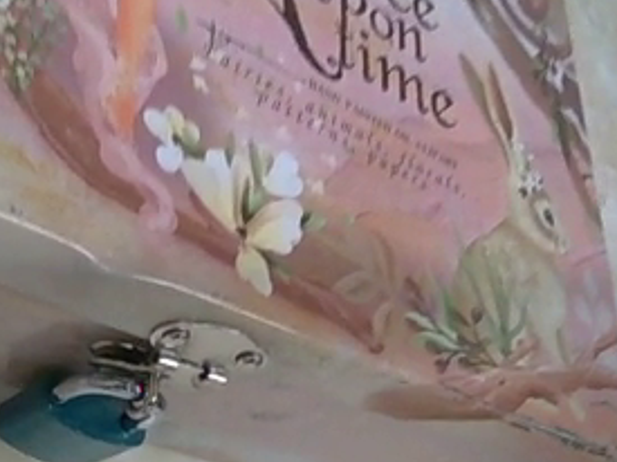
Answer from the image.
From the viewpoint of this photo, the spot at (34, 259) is 5.1 inches away.
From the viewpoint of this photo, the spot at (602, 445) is 8.2 inches away.
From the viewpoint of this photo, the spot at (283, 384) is 6.7 inches away.
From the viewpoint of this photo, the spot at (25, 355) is 6.6 inches away.
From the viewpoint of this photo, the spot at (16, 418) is 7.2 inches away.
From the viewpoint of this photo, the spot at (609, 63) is 21.0 inches away.
